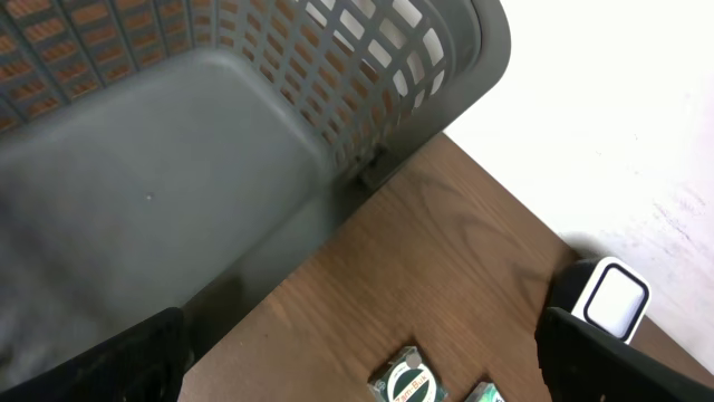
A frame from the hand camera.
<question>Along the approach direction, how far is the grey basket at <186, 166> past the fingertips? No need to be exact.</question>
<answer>Estimated 0.27 m.</answer>
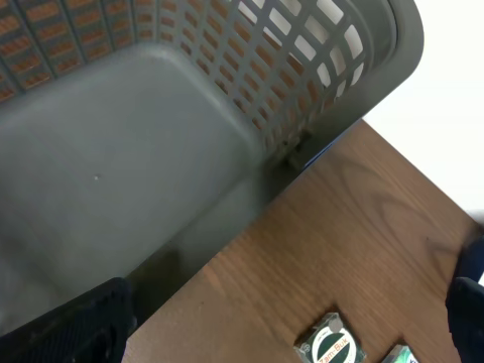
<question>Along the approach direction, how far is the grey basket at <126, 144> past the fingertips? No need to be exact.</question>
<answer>Estimated 0.28 m.</answer>
